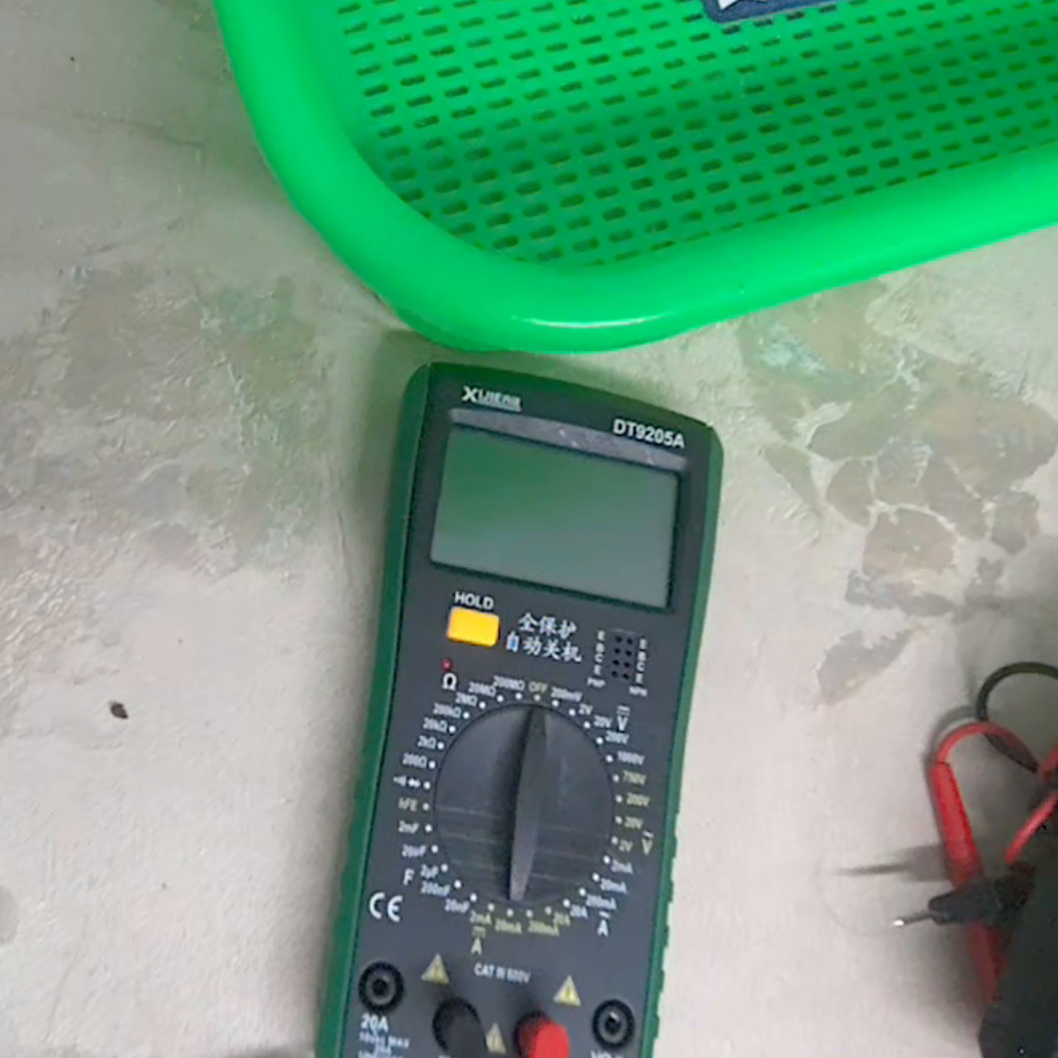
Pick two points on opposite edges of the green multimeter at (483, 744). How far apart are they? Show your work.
Physical size ≈ 7.6 cm
Edge pixels: (367, 729), (678, 771)
Size in the image = √((678 - 367)² + (771 - 729)²) = 314 px
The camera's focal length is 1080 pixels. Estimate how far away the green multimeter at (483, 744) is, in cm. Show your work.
Distance = focal length × physical size / size in the image = 1080 × 7.6 / 314 = 26.1 cm
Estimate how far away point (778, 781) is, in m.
0.291
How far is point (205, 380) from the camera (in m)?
0.288
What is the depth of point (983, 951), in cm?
28.5
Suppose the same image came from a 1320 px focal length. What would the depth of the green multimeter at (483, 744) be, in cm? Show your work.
Distance = focal length × physical size / size in the image = 1320 × 7.6 / 314 = 31.9 cm
